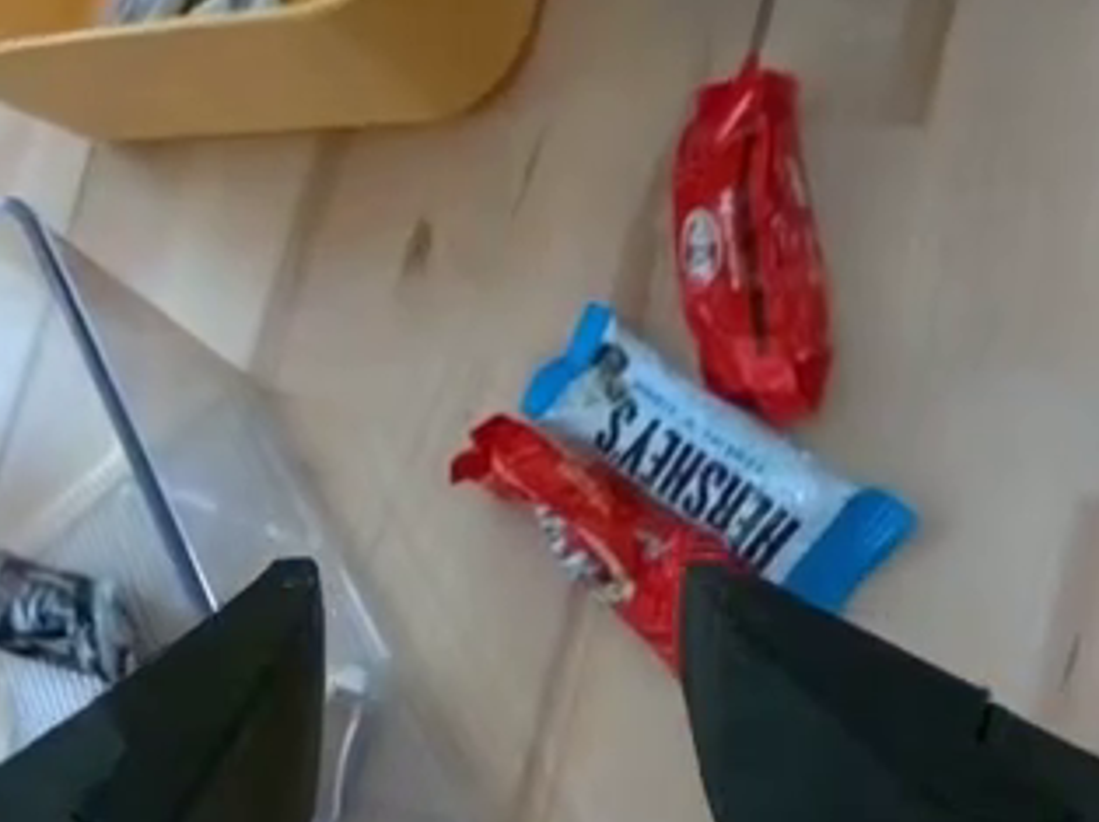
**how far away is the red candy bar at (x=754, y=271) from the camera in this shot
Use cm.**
25.9

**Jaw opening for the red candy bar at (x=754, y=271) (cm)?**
3.1

